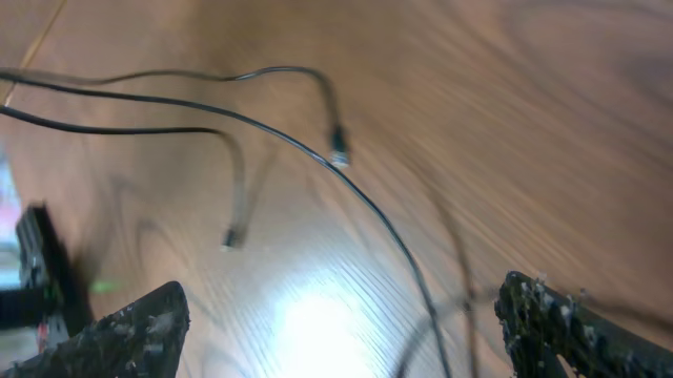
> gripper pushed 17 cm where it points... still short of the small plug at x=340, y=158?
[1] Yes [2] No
[1]
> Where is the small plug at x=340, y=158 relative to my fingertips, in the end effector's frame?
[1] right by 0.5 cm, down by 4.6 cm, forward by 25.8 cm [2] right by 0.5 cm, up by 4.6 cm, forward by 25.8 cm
[1]
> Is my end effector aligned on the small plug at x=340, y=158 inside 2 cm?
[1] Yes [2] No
[2]
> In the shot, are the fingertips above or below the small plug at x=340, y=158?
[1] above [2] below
[2]
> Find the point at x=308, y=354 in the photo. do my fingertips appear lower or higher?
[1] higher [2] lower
[1]
